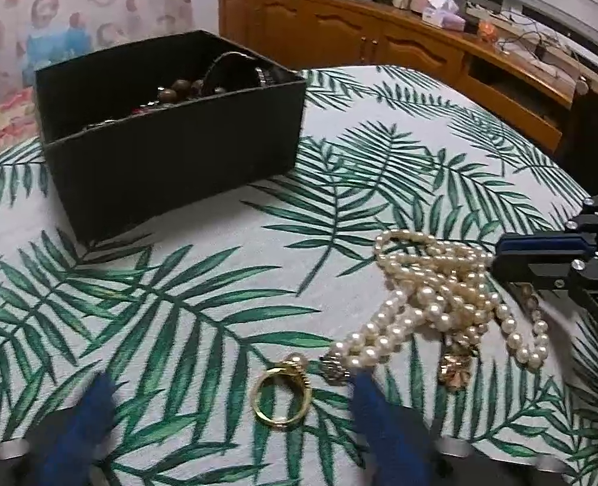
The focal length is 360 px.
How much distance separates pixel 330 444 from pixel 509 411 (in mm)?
83

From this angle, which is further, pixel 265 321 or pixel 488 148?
pixel 488 148

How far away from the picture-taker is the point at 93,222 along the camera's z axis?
5.72 inches

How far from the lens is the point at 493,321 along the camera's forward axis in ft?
0.513

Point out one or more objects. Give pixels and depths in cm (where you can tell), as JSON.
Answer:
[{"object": "black box", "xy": [175, 154], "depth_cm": 15.1}, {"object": "gold ring", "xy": [283, 391]}]

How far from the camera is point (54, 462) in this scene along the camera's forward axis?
2.20 inches

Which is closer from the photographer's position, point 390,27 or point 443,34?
point 443,34

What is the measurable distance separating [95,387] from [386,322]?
0.112 metres

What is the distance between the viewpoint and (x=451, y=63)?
3.491 ft

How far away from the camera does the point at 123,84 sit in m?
0.216

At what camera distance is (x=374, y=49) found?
127.2 cm

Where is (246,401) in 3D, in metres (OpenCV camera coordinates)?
(-0.017, 0.054, 0.115)

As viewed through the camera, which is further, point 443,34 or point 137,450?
point 443,34

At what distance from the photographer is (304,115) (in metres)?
0.263

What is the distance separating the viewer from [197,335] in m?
0.129

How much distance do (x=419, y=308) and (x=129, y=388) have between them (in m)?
0.121

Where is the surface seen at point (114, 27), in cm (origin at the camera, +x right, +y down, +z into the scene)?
(-90.9, -118.9, 151.4)
